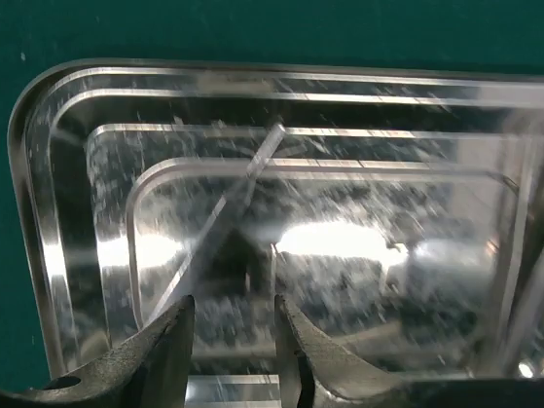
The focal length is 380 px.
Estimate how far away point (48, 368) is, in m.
0.181
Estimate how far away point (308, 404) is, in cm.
6.7
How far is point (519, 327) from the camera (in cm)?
18.6
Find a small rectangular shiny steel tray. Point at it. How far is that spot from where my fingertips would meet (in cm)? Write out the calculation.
Where the fingertips would meet: pixel (235, 299), depth ≈ 14.8 cm
Small rectangular shiny steel tray: pixel (400, 190), depth ≈ 16.0 cm
Ahead = object depth - fingertip depth = 16.0 - 14.8 = 1.2 cm
Right of the fingertips ≈ 6.9 cm
Down from the fingertips ≈ -4.4 cm
Straight-line distance = √(ahead² + right² + down²) = √(1.2² + 6.9² + (-4.4)²) = 8.3 cm
